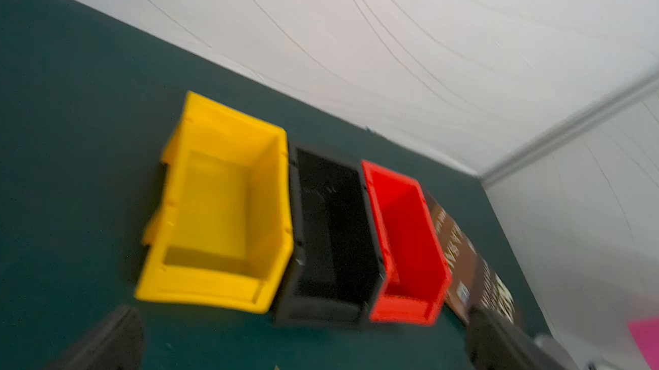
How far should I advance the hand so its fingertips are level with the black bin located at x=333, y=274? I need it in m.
About 0.245 metres, forward only.

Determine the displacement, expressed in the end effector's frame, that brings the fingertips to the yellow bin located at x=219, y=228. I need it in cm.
It's 9.1 centimetres to the left, 16.5 centimetres down and 22.7 centimetres forward in the gripper's frame.

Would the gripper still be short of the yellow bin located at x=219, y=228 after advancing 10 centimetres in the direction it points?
Yes.

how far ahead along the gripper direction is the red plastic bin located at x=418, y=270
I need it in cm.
That'd be 28.2 centimetres.

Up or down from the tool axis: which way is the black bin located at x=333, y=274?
In gripper coordinates, the vertical direction toward the black bin located at x=333, y=274 is down.

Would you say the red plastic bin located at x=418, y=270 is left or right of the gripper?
Should be right.

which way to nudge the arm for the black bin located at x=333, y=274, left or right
Right!

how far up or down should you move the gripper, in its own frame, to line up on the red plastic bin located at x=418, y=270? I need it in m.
Move the gripper 0.284 metres down.

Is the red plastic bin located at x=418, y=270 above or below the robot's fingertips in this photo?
The red plastic bin located at x=418, y=270 appears above the robot's fingertips in the photo.

